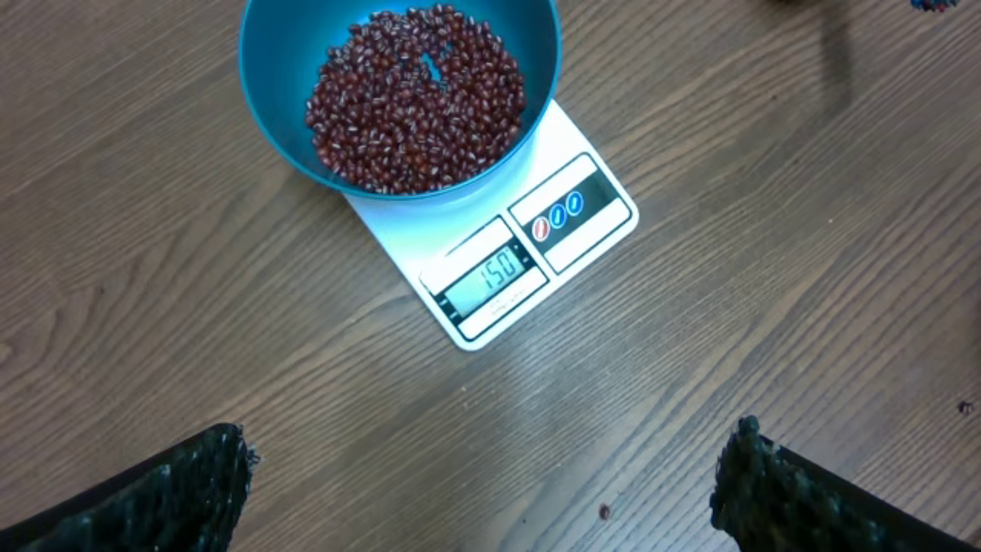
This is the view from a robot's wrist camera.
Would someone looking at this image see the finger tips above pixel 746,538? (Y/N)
Y
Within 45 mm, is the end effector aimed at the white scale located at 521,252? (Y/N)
N
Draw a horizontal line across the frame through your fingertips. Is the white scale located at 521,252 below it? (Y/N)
N
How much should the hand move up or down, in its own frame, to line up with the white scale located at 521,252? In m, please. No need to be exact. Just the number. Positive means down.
0.06
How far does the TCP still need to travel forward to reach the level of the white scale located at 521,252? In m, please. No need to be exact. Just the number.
0.23
